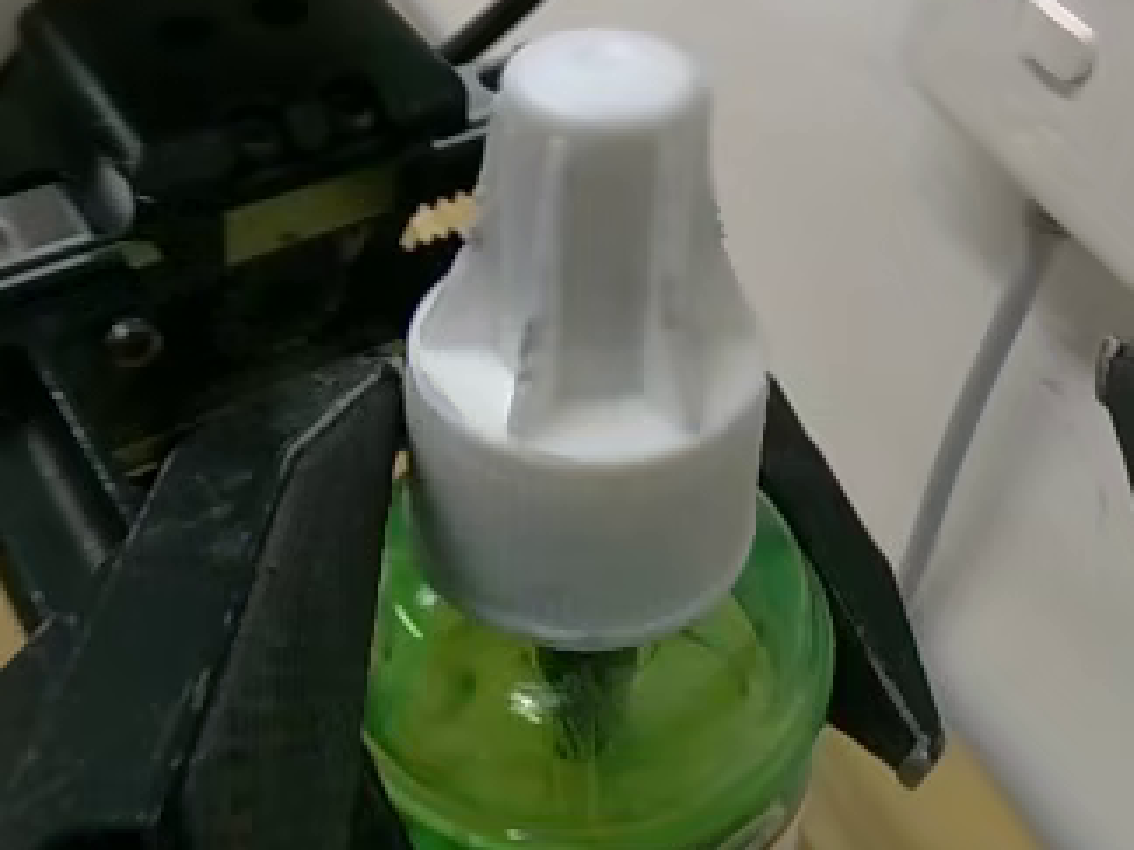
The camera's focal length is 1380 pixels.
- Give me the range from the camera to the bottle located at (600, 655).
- About 4.3 in.
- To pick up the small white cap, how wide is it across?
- About 1.0 in.
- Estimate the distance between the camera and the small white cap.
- About 3.9 in.
